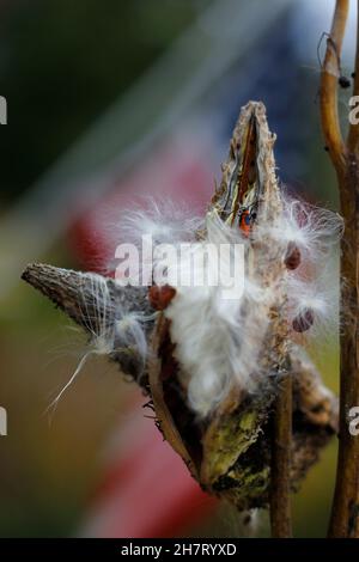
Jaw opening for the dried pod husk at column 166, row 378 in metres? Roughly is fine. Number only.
0.05
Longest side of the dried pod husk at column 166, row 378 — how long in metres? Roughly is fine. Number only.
0.11
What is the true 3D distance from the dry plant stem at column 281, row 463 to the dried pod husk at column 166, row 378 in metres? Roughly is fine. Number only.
0.05
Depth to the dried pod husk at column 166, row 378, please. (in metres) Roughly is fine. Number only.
0.30
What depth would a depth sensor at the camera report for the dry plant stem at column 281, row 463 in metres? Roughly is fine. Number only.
0.32
